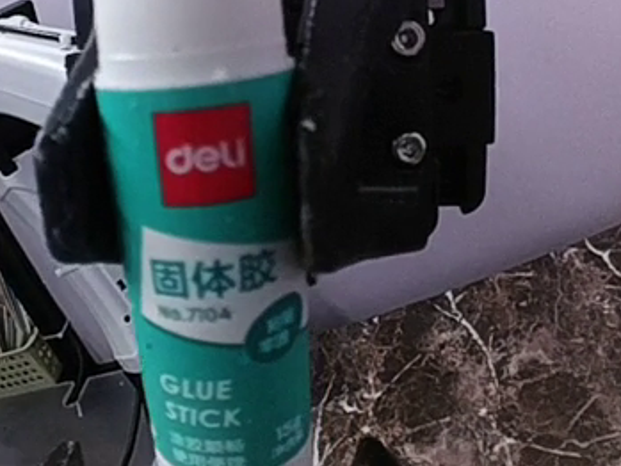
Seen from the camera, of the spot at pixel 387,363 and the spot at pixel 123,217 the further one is the spot at pixel 387,363.
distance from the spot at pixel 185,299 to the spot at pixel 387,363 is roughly 55.3 cm
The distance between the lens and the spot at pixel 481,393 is 51.1 cm.
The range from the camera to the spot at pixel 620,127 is 61.0 cm.
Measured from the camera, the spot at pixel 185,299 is 6.5 cm away.
